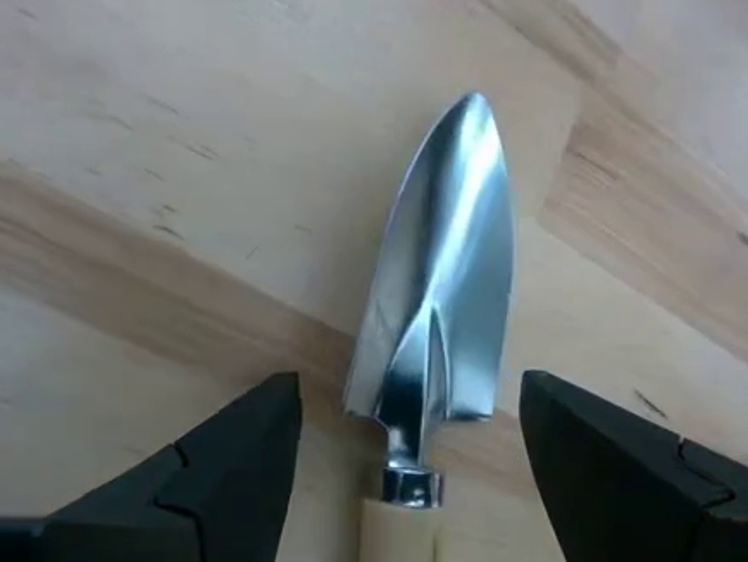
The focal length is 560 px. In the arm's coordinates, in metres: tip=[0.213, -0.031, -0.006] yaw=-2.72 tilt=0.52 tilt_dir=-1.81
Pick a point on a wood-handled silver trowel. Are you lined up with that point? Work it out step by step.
Wood-handled silver trowel: pixel (435, 309)
Spot straight below the gripper: (421, 401)
Offset right in the picture ≈ 0.002 m
Offset up in the picture ≈ 0.018 m
Picture right, in the arm's axes = (cos(yaw), sin(yaw)) = (cos(-2.72), sin(-2.72)) = (-0.912, -0.409)
Picture up, in the arm's axes = (-sin(yaw), cos(yaw)) = (0.409, -0.912)
Move = offset right * picture right + offset up * picture up = 0.002 * (-0.912, -0.409) + 0.018 * (0.409, -0.912) = (0.006, -0.017) m
Goal = tip + move = (0.213, -0.031) + (0.006, -0.017) = (0.219, -0.048) m
Length of the move = sqrt(0.006^2 + (-0.017)^2) = 0.018 m
Lined up (within 0.02 m)? 0.018 < 0.02, so yes
